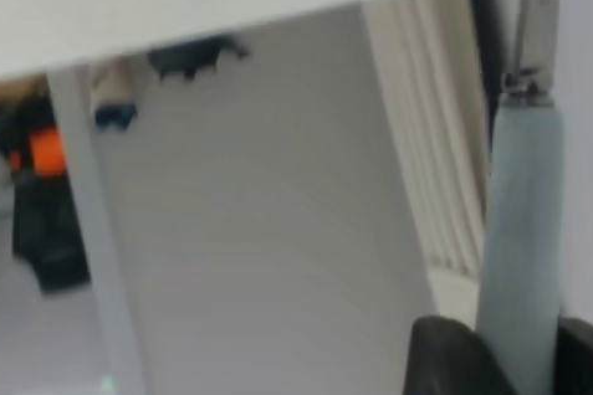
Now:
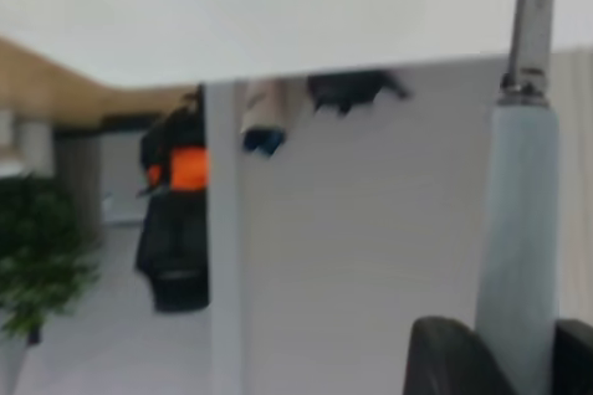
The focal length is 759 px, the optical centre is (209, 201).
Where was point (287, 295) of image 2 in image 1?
[166, 264]
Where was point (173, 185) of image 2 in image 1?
[36, 170]
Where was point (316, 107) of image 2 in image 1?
[161, 76]
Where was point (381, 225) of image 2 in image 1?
[245, 180]
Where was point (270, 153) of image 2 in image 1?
[124, 127]
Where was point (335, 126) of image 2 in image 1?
[182, 92]
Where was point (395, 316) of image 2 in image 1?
[272, 265]
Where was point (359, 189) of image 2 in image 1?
[219, 148]
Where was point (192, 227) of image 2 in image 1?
[64, 209]
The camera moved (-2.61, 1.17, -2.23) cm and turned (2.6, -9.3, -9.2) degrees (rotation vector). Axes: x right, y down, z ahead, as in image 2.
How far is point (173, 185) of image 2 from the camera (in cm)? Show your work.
Same point in image 1: (36, 170)
Lens distortion: small
With the camera's turn undone = (36, 170) rotated by (-2.6, 9.3, 9.2) degrees = (166, 188)
Parallax in x = 166 − 173 = -7 px, too small to triangulate
Depth by eye ≈ 383.3 cm
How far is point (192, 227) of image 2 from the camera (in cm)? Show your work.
Same point in image 1: (64, 209)
Lens distortion: small
With the camera's turn undone = (64, 209) rotated by (-2.6, 9.3, 9.2) degrees = (186, 230)
Parallax in x = 186 − 192 = -6 px, too small to triangulate
Depth by eye ≈ 416.2 cm
